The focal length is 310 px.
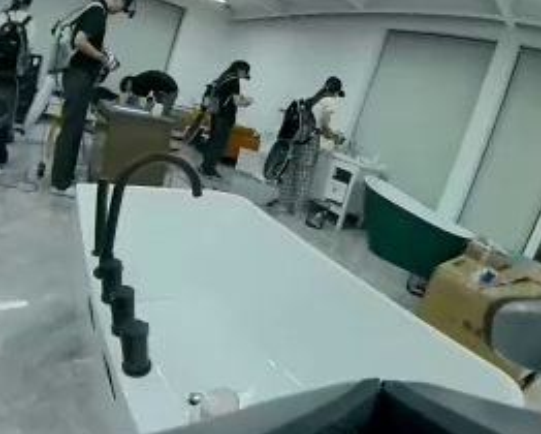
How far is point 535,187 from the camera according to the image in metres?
2.35

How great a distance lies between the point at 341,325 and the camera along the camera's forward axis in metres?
1.02

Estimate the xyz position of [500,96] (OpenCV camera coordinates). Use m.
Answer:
(2.338, -1.354, 2.571)

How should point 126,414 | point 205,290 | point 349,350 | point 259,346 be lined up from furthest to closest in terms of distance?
point 205,290, point 259,346, point 349,350, point 126,414

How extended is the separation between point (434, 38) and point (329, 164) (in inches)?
83.15

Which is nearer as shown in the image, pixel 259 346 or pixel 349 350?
pixel 349 350

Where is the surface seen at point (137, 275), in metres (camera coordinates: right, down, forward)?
(-0.599, 0.253, 1.424)

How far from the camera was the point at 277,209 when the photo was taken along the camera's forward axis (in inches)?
142.75

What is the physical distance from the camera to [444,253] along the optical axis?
2403 mm

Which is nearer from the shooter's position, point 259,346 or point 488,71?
point 259,346

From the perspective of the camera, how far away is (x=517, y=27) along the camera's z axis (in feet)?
7.77

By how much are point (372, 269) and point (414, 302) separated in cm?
54.8

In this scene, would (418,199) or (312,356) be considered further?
(418,199)

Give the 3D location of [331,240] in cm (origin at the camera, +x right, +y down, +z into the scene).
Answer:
(61.8, 24.7, 319.4)

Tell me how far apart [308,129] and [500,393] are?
3140mm

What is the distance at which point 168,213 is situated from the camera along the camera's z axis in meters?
1.47

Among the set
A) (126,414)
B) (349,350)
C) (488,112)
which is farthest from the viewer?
(488,112)

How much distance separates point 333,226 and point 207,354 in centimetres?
260.7

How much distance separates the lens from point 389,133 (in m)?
3.72

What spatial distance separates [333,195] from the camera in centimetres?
358.6

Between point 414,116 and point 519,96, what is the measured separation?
1.29 metres

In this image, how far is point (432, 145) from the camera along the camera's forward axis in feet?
10.74

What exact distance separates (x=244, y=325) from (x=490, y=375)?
1.02 m
